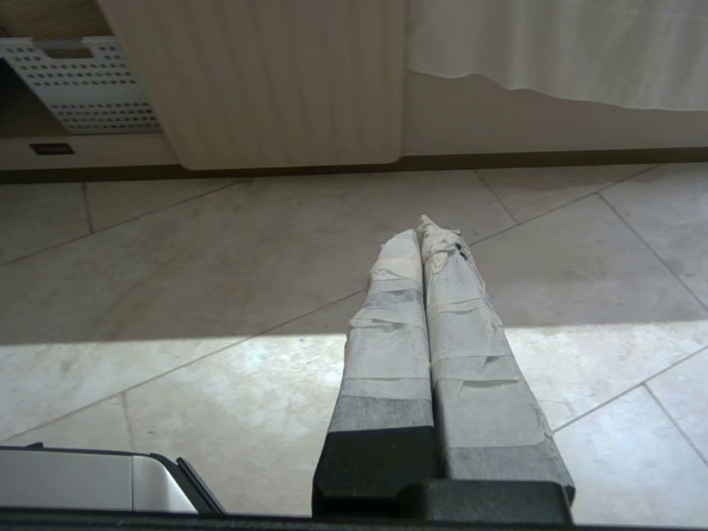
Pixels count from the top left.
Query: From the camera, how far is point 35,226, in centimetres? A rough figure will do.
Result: ~91 centimetres
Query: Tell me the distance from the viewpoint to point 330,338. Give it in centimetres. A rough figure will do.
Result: ~74 centimetres
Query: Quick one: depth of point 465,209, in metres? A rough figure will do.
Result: ~0.86 metres
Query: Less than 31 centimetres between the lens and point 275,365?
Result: no
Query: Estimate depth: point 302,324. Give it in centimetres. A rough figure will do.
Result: ~76 centimetres
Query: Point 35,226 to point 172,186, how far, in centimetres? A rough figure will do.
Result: ~26 centimetres
